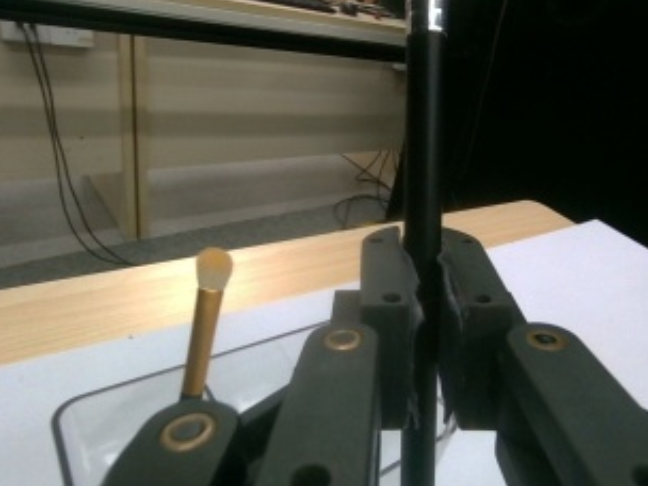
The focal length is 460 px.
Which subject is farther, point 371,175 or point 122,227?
point 371,175

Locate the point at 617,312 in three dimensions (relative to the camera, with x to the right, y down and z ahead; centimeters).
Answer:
(28.9, 6.9, 42.7)

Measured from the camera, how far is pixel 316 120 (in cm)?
171.6

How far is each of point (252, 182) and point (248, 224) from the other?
217mm

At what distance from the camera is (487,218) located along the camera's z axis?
0.606 meters

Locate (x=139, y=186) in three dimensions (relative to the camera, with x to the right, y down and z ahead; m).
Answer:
(-0.545, -0.170, 1.444)

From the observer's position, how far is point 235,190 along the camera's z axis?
1.862m

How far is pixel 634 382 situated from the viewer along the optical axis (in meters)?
0.346

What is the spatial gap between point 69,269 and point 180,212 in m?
0.430

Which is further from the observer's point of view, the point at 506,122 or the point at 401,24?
the point at 401,24

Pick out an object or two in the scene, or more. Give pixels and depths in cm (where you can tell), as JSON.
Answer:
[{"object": "black rod", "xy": [423, 143], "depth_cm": 9.3}, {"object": "clear container", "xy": [82, 425]}]

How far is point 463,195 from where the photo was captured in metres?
1.619

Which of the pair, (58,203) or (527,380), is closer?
(527,380)

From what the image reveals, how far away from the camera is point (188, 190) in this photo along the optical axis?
1.750m

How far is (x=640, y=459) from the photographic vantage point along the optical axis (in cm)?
4.7

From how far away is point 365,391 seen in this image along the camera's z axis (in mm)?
61

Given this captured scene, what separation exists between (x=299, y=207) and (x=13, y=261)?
3.252 feet

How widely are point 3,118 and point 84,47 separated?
0.247m
